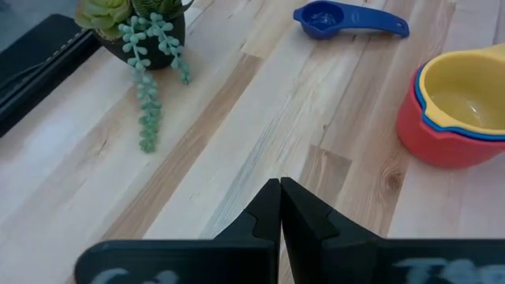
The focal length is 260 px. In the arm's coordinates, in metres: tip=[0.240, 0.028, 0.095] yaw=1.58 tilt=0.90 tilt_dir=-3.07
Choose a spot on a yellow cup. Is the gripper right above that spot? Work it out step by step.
Yellow cup: pixel (461, 80)
Where the gripper would land: (279, 240)
Offset right in the picture ~ 0.161 m
Offset up in the picture ~ 0.117 m
Picture right, in the arm's axes = (cos(yaw), sin(yaw)) = (cos(1.58), sin(1.58)) = (-0.009, 1.000)
Picture up, in the arm's axes = (-sin(yaw), cos(yaw)) = (-1.000, -0.009)
Move = offset right * picture right + offset up * picture up = 0.161 * (-0.009, 1.000) + 0.117 * (-1.000, -0.009) = (-0.118, 0.160) m
Goal = tip + move = (0.240, 0.028) + (-0.118, 0.160) = (0.122, 0.188) m
Length of the move = sqrt((-0.118)**2 + 0.160**2) = 0.199 m
Lined up (within 0.02 m)? 0.199 >= 0.02, so no
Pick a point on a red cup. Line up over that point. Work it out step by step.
Red cup: pixel (447, 150)
Where the gripper would land: (279, 240)
Offset right in the picture ~ 0.124 m
Offset up in the picture ~ 0.051 m
Picture right, in the arm's axes = (cos(yaw), sin(yaw)) = (cos(1.58), sin(1.58)) = (-0.009, 1.000)
Picture up, in the arm's axes = (-sin(yaw), cos(yaw)) = (-1.000, -0.009)
Move = offset right * picture right + offset up * picture up = 0.124 * (-0.009, 1.000) + 0.051 * (-1.000, -0.009) = (-0.052, 0.124) m
Goal = tip + move = (0.240, 0.028) + (-0.052, 0.124) = (0.188, 0.152) m
Length of the move = sqrt((-0.052)**2 + 0.124**2) = 0.134 m
Already lined up (within 0.02 m)? 0.134 >= 0.02, so no
